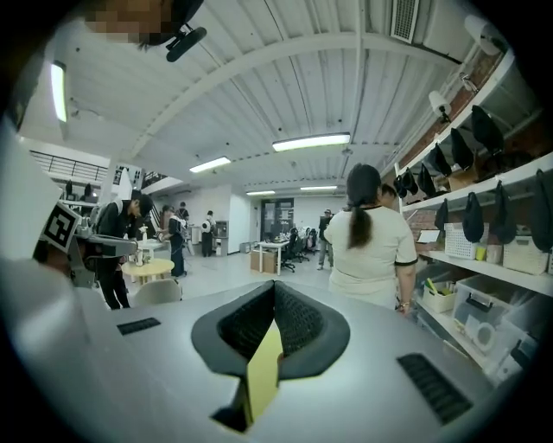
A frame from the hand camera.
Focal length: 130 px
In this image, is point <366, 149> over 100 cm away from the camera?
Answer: yes
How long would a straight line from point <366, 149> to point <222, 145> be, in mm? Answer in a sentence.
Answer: The estimated distance from point <222, 145> to point <366, 149> is 3064 mm.
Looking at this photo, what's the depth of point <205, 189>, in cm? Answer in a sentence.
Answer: The estimated depth of point <205, 189> from the camera is 504.0 cm.
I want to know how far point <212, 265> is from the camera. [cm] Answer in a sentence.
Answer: The distance between the lens and point <212, 265> is 337.5 cm.
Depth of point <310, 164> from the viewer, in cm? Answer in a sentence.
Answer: The range from the camera to point <310, 164> is 331.2 cm.
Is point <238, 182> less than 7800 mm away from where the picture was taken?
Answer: yes
